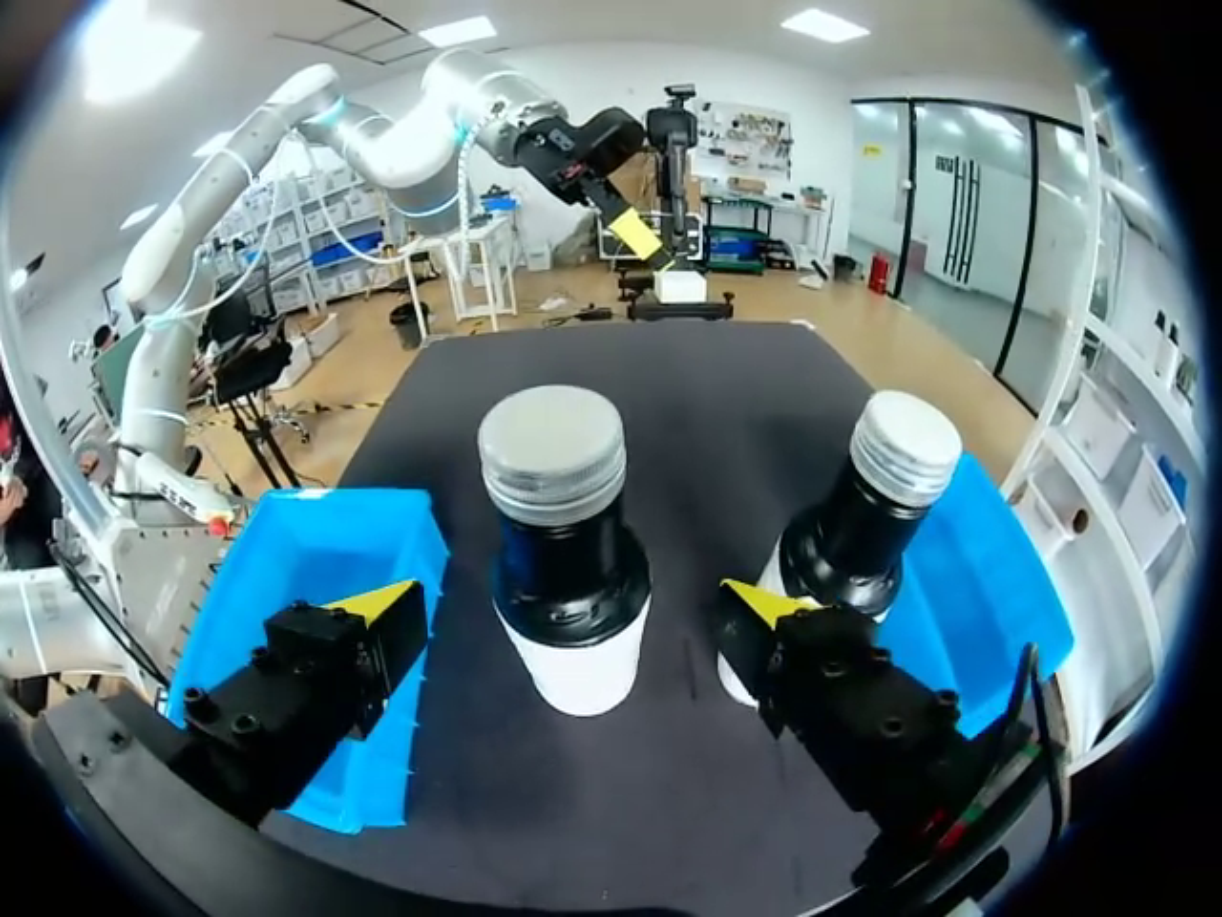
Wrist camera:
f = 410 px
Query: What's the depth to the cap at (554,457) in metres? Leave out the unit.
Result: 0.097
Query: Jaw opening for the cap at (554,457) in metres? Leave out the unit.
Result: 0.036
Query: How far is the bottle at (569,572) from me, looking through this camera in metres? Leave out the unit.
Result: 0.116
